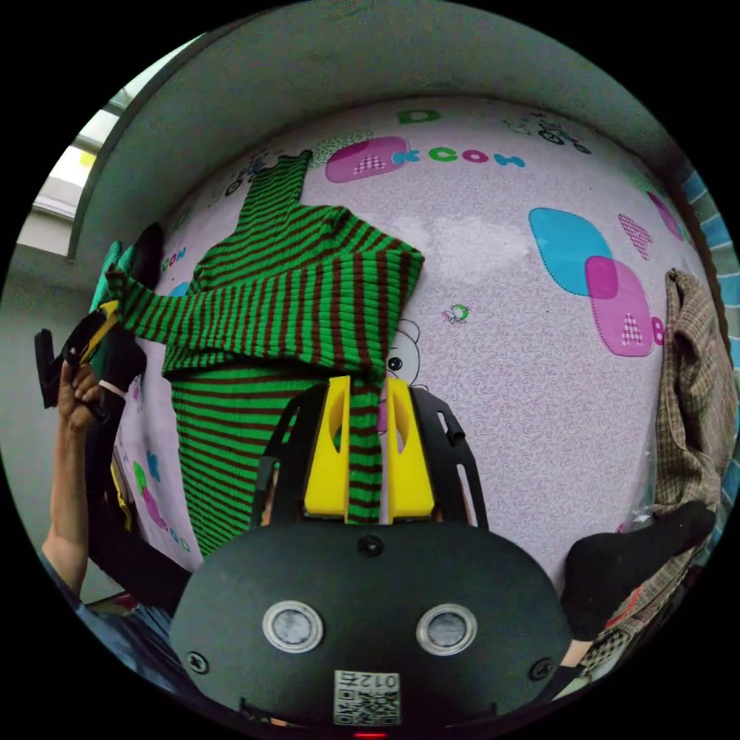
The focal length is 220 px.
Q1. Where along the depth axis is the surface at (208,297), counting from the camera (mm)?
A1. 208 millimetres.

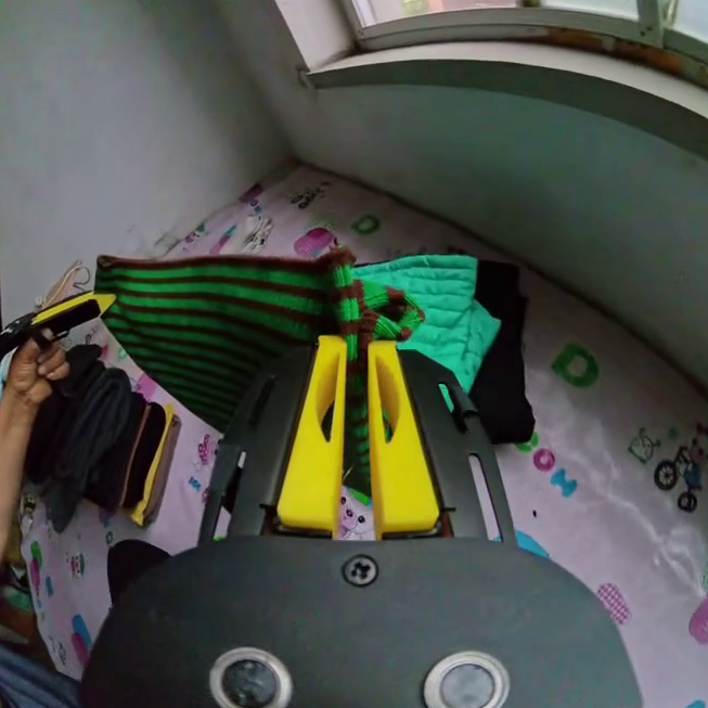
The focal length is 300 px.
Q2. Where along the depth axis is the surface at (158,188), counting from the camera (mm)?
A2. 978 millimetres.

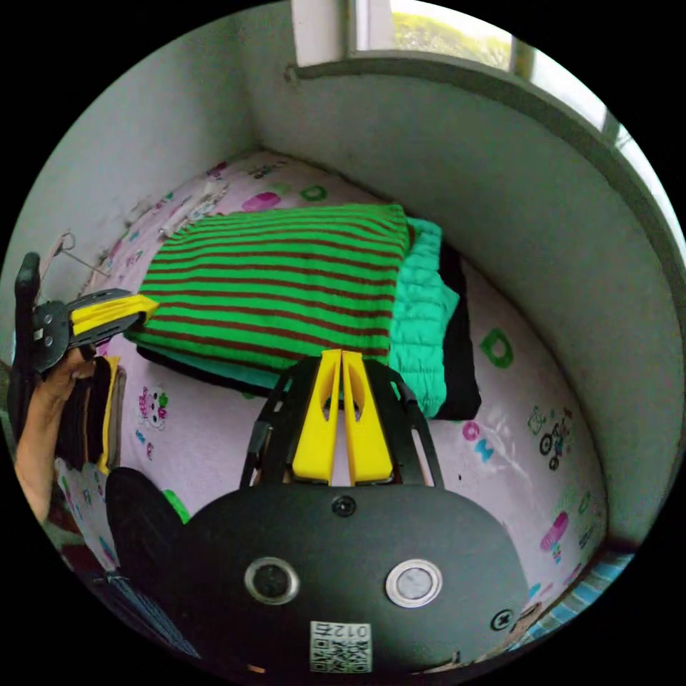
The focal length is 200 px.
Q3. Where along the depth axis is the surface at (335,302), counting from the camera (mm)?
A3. 184 millimetres.

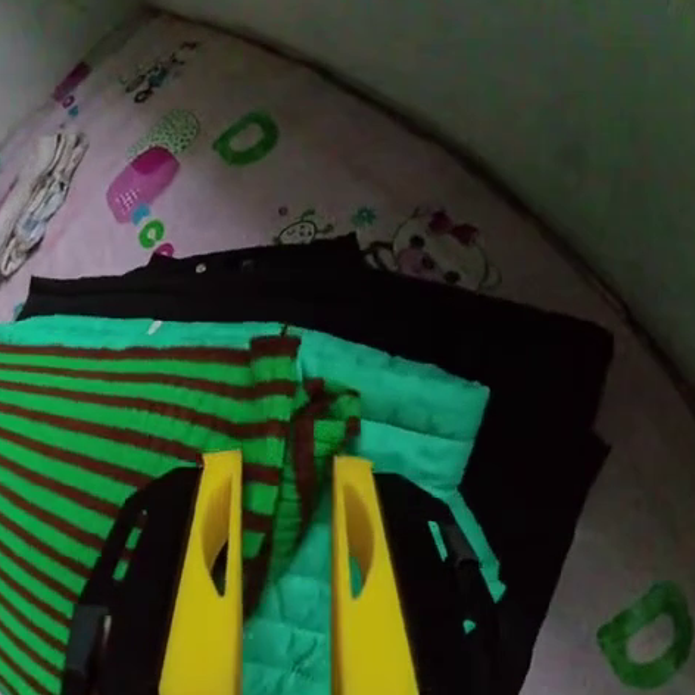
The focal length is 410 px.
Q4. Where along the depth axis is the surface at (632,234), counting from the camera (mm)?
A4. 254 millimetres.

